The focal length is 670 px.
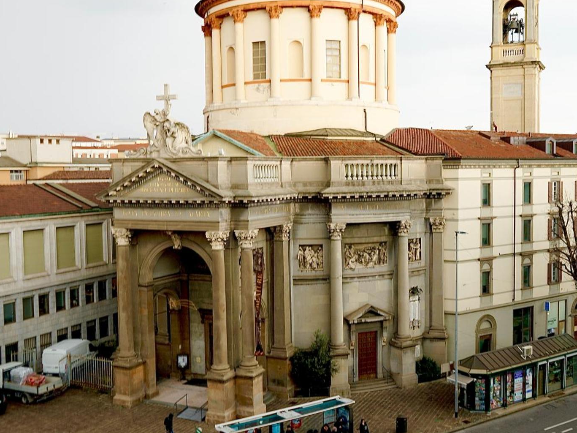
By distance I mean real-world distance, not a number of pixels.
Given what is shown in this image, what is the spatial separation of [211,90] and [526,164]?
70.7 feet

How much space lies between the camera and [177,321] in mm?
39732

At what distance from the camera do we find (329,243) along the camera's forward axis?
36.9 m

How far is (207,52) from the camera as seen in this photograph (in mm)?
45823

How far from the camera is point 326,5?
41146 mm

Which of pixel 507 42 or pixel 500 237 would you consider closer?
pixel 500 237

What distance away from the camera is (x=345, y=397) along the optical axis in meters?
36.2

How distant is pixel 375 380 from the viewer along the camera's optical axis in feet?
125

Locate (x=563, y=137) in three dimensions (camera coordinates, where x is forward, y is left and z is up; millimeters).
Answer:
(51854, -21674, 6255)

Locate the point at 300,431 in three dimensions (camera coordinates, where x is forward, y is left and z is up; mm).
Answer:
(31840, -570, -10143)

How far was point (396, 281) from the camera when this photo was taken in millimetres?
38195

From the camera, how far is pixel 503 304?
42.1 m

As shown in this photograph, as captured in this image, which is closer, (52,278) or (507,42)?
(52,278)

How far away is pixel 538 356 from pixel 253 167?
1828 centimetres

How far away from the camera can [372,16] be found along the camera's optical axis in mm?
43015

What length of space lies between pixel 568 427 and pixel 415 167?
51.6ft

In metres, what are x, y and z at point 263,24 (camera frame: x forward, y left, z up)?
(41.87, 1.56, 11.92)

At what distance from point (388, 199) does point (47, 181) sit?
25889mm

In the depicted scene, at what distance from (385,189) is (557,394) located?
1500 centimetres

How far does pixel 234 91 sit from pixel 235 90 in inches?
16.9
